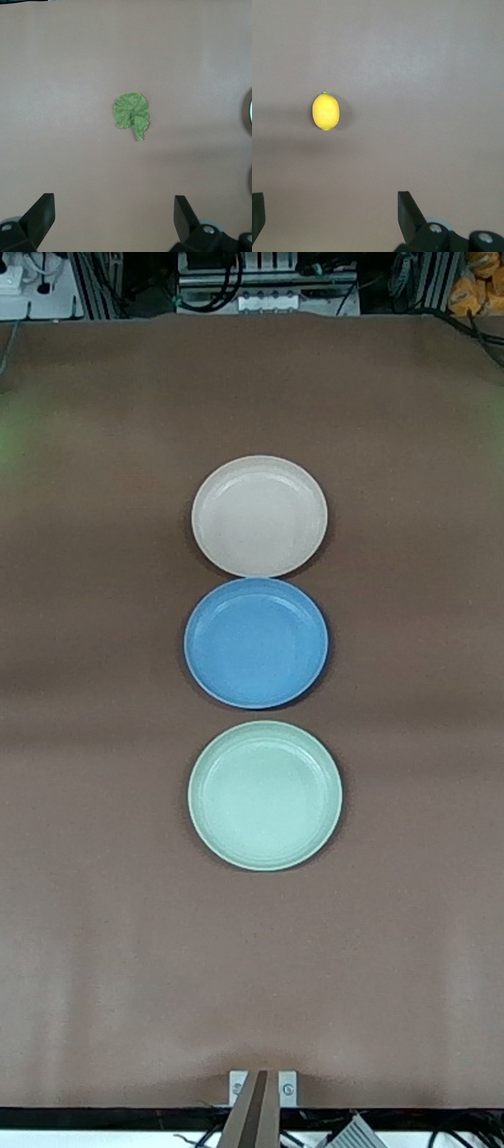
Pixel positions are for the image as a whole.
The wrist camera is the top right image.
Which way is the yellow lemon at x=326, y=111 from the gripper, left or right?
Left
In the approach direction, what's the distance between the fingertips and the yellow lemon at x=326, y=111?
36 cm
